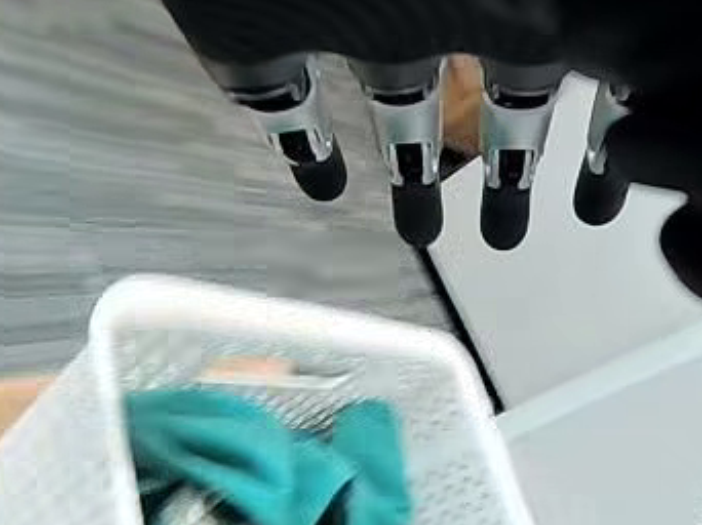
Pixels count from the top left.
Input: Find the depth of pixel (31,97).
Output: About 50.3 inches
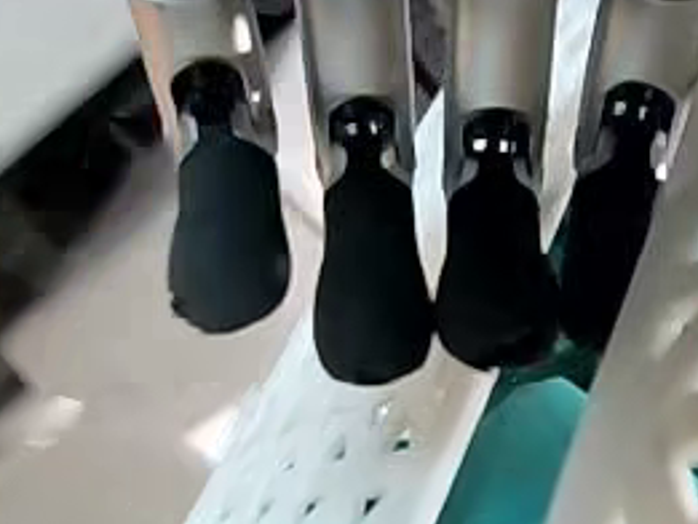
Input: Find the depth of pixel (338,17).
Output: About 4.7 inches
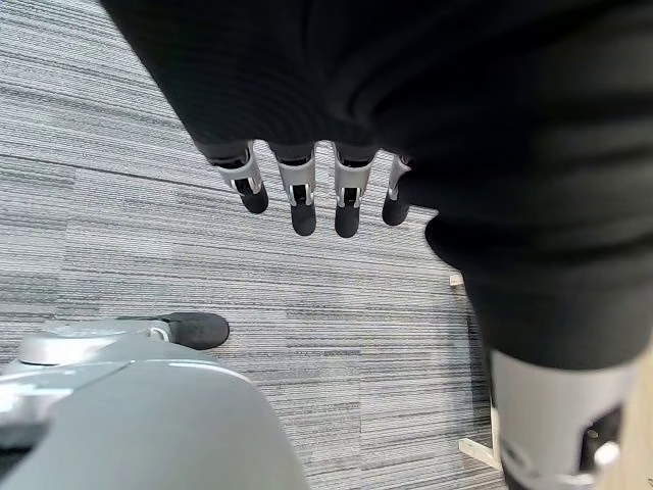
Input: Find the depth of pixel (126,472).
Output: About 6.1 inches
